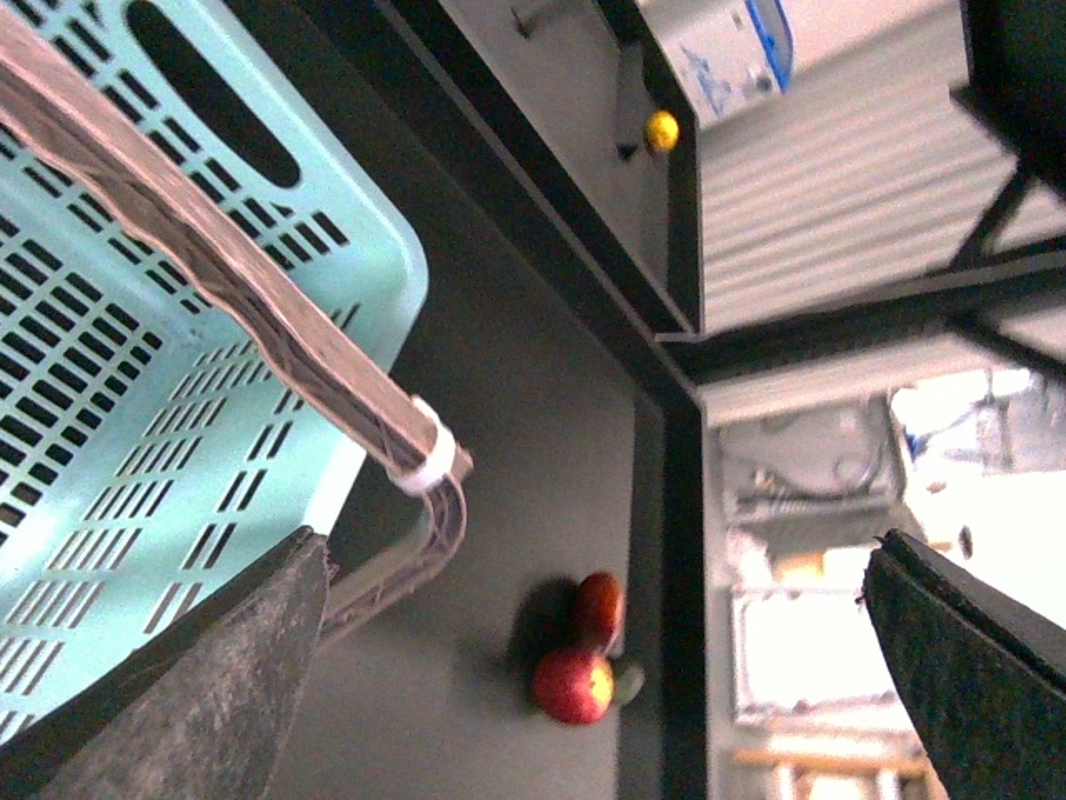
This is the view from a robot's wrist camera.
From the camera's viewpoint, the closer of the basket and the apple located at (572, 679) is the basket.
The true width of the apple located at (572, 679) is 8.0 cm.
